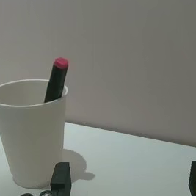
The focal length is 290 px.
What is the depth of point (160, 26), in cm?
39.3
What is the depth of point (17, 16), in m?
0.469
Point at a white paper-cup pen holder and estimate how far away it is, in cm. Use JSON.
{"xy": [32, 129], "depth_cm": 29.8}
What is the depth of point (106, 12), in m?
0.412
